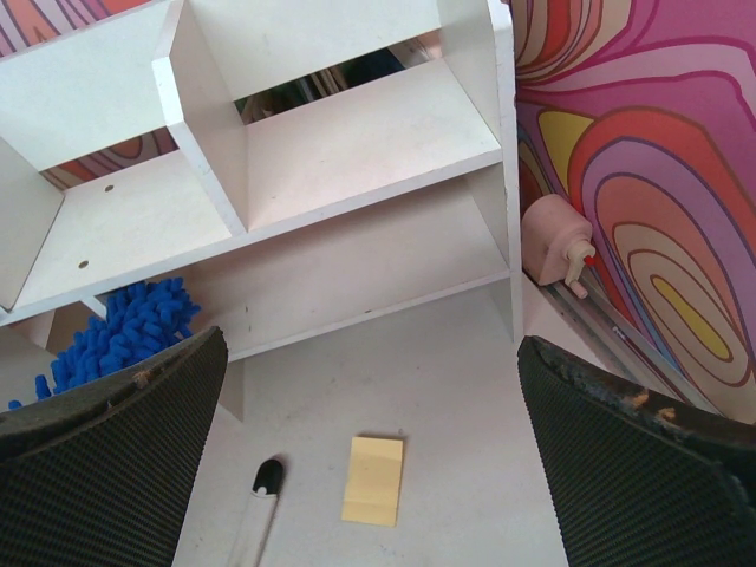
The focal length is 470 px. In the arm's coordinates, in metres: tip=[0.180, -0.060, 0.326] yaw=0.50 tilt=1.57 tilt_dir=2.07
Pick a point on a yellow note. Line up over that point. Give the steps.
Yellow note: at (371, 495)
Where the gripper would land: (474, 548)
Gap right in the image ≈ -0.090 m
Gap up in the image ≈ 0.047 m
Image right, in the arm's axes = (cos(yaw), sin(yaw)) = (cos(0.50), sin(0.50)) = (0.878, 0.479)
Image up, in the arm's axes = (-sin(yaw), cos(yaw)) = (-0.479, 0.878)
Move = gap right × image right + gap up × image up = -0.090 × (0.878, 0.479) + 0.047 × (-0.479, 0.878) = (-0.102, -0.002) m
Target = tip + move = (0.180, -0.060) + (-0.102, -0.002) = (0.078, -0.062) m
Length of the move = √((-0.102)² + (-0.002)²) = 0.102 m
Lined up to begin with (within 0.02 m)? 0.102 ≥ 0.02, so no
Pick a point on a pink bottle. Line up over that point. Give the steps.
Pink bottle: at (558, 235)
Where the gripper would land: (474, 548)
Gap right in the image ≈ 0.125 m
Gap up in the image ≈ 0.273 m
Image right, in the arm's axes = (cos(yaw), sin(yaw)) = (cos(0.50), sin(0.50)) = (0.878, 0.479)
Image up, in the arm's axes = (-sin(yaw), cos(yaw)) = (-0.479, 0.878)
Move = gap right × image right + gap up × image up = 0.125 × (0.878, 0.479) + 0.273 × (-0.479, 0.878) = (-0.021, 0.300) m
Target = tip + move = (0.180, -0.060) + (-0.021, 0.300) = (0.159, 0.240) m
Length of the move = √((-0.021)² + 0.300²) = 0.301 m
Lined up to begin with (within 0.02 m)? 0.301 ≥ 0.02, so no
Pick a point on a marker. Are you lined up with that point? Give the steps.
Marker: at (253, 532)
Where the gripper would land: (474, 548)
Gap right in the image ≈ -0.200 m
Gap up in the image ≈ 0.018 m
Image right, in the arm's axes = (cos(yaw), sin(yaw)) = (cos(0.50), sin(0.50)) = (0.878, 0.479)
Image up, in the arm's axes = (-sin(yaw), cos(yaw)) = (-0.479, 0.878)
Move = gap right × image right + gap up × image up = -0.200 × (0.878, 0.479) + 0.018 × (-0.479, 0.878) = (-0.184, -0.080) m
Target = tip + move = (0.180, -0.060) + (-0.184, -0.080) = (-0.004, -0.140) m
Length of the move = √((-0.184)² + (-0.080)²) = 0.201 m
Lined up (within 0.02 m)? 0.201 ≥ 0.02, so no
